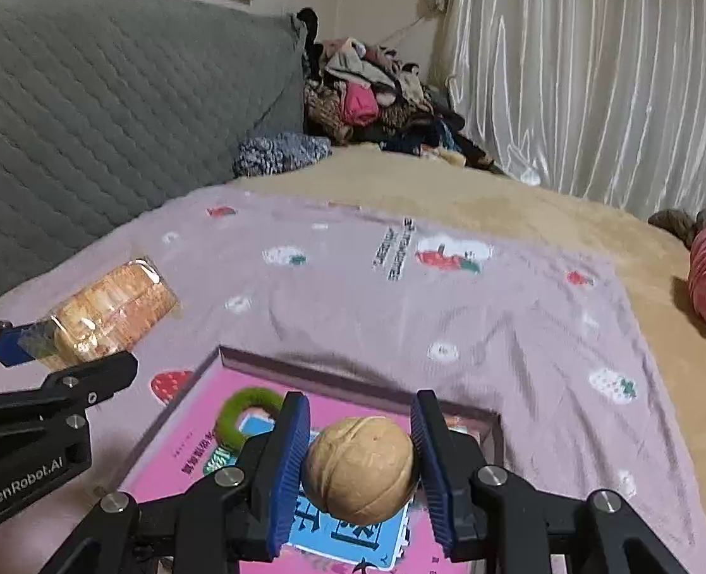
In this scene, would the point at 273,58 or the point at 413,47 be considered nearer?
the point at 273,58

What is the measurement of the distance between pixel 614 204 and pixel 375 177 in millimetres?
1942

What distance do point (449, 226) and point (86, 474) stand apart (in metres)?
0.76

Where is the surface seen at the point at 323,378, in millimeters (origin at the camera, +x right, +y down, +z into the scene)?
(-30, 93, 385)

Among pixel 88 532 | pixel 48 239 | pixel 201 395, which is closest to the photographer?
pixel 88 532

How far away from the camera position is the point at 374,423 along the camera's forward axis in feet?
0.33

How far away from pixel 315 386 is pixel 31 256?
60.8 cm

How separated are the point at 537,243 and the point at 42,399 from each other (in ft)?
2.92

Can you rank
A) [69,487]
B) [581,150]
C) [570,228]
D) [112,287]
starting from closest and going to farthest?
[112,287], [69,487], [570,228], [581,150]

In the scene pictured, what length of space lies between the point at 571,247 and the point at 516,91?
1621mm

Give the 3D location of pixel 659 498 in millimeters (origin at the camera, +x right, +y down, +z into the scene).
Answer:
(313, 213, 258)

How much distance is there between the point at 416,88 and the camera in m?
1.79

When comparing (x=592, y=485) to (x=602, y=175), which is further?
(x=602, y=175)

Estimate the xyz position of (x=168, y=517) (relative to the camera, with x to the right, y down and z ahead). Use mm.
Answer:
(-37, 46, 61)

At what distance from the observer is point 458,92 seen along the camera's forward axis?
2.09 meters

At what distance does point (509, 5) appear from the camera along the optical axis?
173.4 cm

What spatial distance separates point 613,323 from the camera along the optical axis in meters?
0.52

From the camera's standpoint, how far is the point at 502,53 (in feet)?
6.19

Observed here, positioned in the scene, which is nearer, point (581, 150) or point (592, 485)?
point (592, 485)

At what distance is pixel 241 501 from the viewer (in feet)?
0.22

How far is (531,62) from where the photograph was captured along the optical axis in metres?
1.85

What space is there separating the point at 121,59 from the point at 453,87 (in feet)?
6.37

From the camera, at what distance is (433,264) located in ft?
2.12
